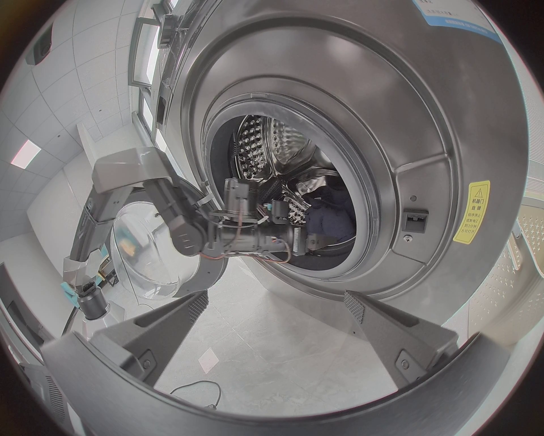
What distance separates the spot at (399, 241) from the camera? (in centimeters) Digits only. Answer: 11.3
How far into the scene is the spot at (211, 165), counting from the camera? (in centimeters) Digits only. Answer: 25.5
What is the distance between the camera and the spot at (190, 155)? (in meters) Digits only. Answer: 0.295
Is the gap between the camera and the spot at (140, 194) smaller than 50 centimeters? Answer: yes
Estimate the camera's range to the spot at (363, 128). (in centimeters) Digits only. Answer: 8.5
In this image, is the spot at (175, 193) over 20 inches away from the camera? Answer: no
